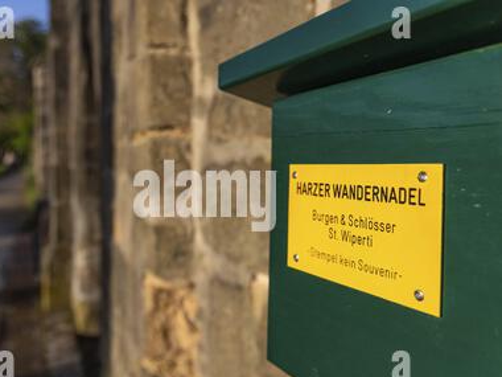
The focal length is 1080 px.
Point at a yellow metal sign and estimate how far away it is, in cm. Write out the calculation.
Position in the image: (370, 229)
Opposite edges: (289, 189), (441, 262)
Apparent size = √((441 − 289)² + (262 − 189)²) = 169 px
Real size ≈ 13.0 cm
Distance = focal length × real size / apparent size = 1080 × 13.0 / 169 = 83.1 cm
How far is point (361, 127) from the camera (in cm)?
84.1
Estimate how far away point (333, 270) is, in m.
0.873
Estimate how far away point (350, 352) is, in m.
0.865
